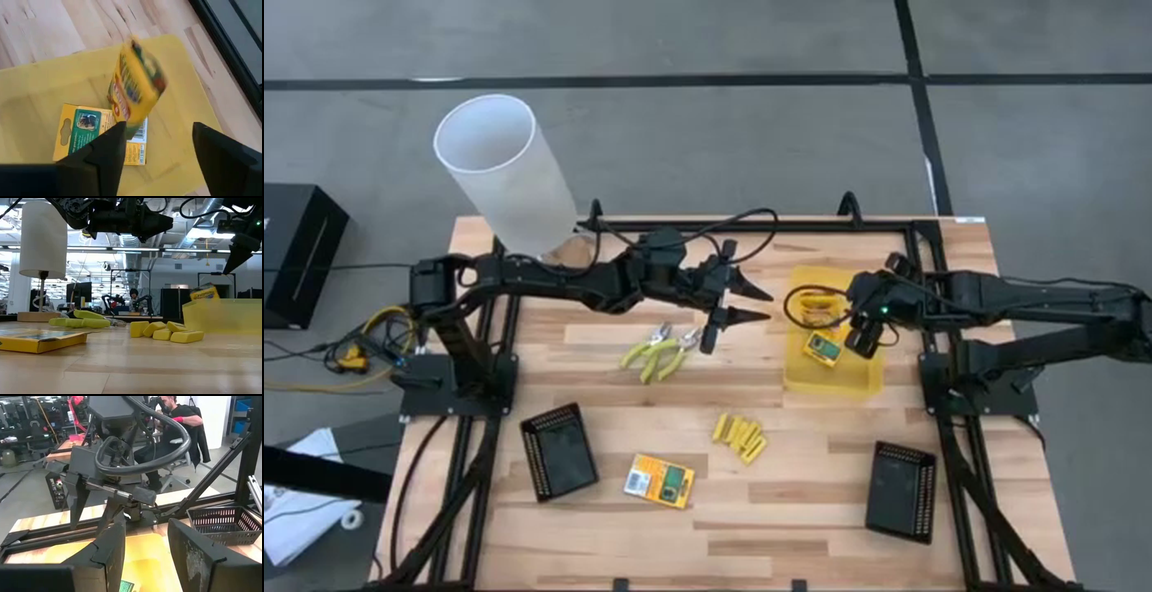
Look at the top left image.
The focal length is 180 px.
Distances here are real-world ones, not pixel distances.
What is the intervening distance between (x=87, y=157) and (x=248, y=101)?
0.348m

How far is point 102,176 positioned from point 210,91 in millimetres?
285

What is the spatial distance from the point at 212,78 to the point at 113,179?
0.291 meters

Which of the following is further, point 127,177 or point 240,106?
point 240,106

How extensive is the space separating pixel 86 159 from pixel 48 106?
0.200m

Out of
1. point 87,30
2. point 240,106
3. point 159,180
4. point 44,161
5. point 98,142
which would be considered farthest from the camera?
point 240,106

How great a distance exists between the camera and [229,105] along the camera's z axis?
0.305 m

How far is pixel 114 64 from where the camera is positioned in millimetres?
277

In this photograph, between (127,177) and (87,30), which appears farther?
(87,30)

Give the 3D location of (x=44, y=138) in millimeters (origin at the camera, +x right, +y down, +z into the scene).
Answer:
(-108, 51, 229)

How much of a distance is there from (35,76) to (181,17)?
0.270 m

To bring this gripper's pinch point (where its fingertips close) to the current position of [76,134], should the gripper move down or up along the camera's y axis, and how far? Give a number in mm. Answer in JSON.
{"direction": "down", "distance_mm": 26}

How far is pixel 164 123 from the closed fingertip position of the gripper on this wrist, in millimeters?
162

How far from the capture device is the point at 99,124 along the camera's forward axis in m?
0.229

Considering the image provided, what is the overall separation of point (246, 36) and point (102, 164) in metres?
2.094

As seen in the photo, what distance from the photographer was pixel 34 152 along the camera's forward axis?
22.3 centimetres

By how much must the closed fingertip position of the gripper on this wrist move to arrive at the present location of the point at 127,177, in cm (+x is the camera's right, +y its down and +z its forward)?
(-2.3, 8.7, 12.8)

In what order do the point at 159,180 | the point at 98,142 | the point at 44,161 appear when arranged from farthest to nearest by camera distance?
the point at 159,180, the point at 44,161, the point at 98,142

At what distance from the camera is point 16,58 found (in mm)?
248

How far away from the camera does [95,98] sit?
0.838ft

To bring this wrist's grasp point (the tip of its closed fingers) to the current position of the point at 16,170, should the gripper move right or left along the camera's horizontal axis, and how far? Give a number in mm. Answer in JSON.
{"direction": "left", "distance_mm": 41}

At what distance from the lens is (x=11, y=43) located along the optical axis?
252 mm

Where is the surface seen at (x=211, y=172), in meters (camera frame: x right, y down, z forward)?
(0.038, 0.035, 0.079)

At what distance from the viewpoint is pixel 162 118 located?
0.266 metres

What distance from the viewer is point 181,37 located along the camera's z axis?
32.1 cm

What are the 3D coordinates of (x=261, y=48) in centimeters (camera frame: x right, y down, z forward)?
(130.9, -50.3, 168.5)

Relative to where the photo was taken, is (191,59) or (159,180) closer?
(159,180)
